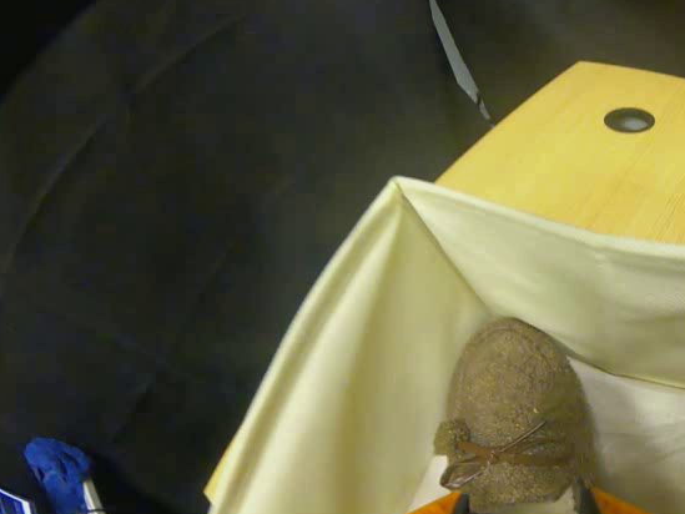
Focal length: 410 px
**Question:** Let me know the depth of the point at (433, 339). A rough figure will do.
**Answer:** About 204 millimetres.

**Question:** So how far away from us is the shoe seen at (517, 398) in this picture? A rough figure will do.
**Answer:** It's about 165 millimetres away.

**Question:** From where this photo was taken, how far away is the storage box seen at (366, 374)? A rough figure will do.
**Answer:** Estimated at 174 millimetres.

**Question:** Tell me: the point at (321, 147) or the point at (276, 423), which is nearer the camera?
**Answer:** The point at (276, 423) is closer.

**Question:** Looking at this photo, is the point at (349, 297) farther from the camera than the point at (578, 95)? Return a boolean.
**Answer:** False

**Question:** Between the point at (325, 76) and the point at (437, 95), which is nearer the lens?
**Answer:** The point at (325, 76) is nearer the lens.

